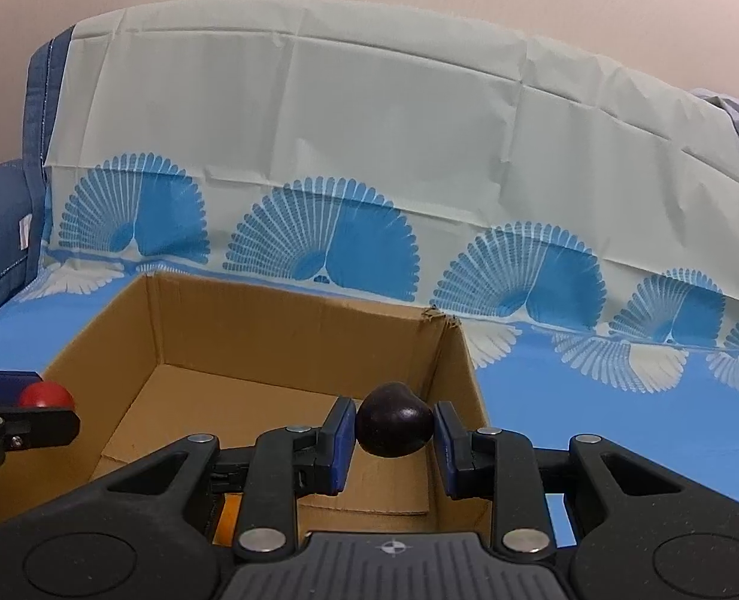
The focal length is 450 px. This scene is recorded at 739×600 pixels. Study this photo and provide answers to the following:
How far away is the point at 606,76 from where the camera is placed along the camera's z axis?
556 millimetres

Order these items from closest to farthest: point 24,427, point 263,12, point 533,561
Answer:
1. point 533,561
2. point 24,427
3. point 263,12

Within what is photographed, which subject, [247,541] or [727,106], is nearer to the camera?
[247,541]

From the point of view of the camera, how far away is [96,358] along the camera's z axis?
29.8 cm

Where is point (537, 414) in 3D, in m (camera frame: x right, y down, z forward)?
(0.186, 0.128, 0.463)

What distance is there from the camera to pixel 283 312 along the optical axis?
38.6 centimetres

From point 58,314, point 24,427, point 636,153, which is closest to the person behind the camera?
point 24,427

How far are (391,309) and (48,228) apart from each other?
23.75 inches

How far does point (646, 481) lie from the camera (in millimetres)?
69

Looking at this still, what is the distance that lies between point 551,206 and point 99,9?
0.920 meters

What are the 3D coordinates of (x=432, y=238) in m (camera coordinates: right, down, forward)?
(0.088, -0.087, 0.621)

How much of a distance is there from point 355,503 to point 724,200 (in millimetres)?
765

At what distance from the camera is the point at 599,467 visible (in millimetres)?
75

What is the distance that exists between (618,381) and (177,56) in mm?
779

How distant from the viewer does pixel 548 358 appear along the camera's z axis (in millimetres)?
567

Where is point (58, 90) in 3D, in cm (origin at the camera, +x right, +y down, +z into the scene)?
(-52.3, -34.8, 55.3)

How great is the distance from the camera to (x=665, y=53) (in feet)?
2.079

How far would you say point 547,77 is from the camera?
1.835 ft

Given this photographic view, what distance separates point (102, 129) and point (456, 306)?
1.995 feet

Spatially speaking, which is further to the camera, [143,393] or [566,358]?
[566,358]

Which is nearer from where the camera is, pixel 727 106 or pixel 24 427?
pixel 24 427

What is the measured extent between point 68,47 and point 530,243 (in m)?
0.820

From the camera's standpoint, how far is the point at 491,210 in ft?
1.999
